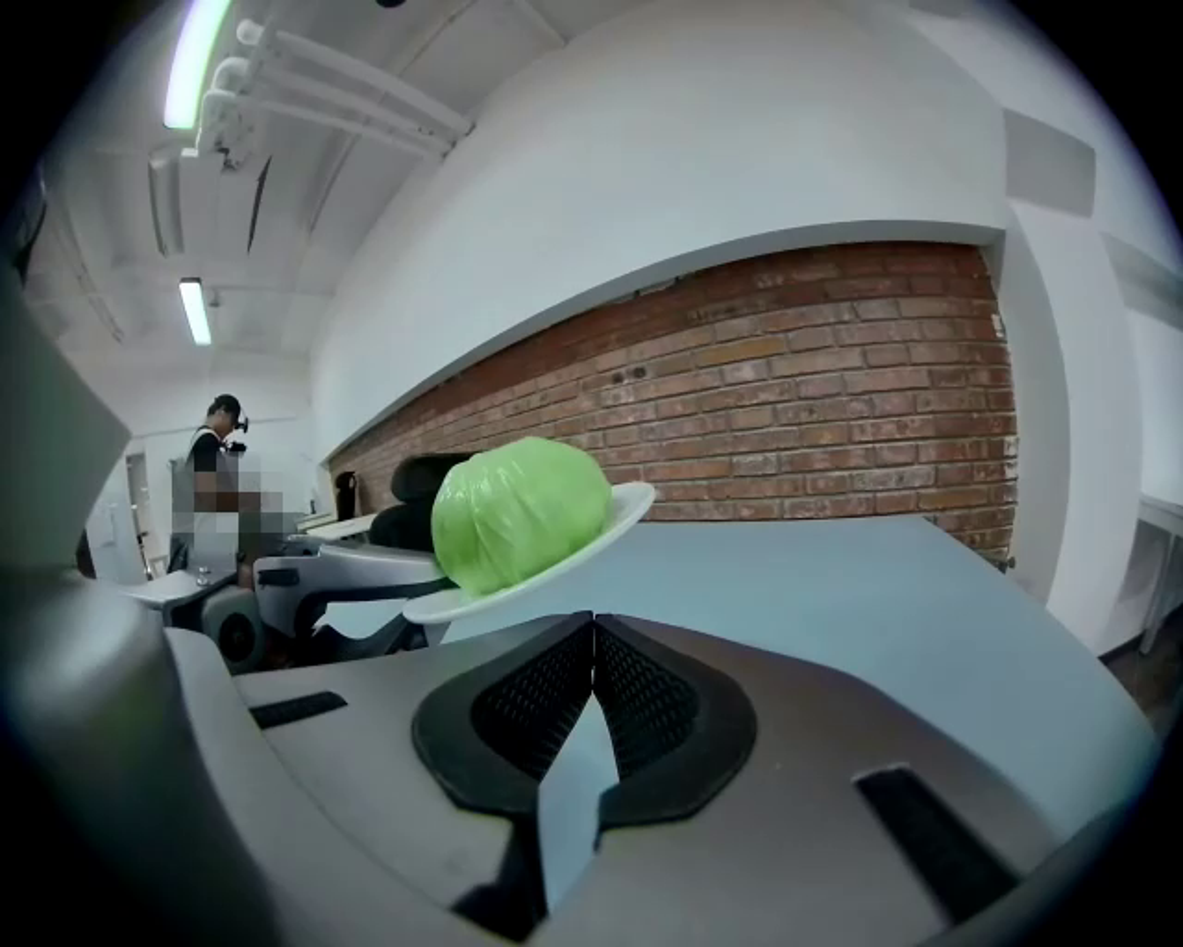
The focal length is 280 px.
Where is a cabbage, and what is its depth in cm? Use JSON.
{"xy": [518, 511], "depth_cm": 10.2}
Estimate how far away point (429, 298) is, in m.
1.016
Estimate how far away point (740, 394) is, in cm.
63.3
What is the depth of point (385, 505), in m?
1.885
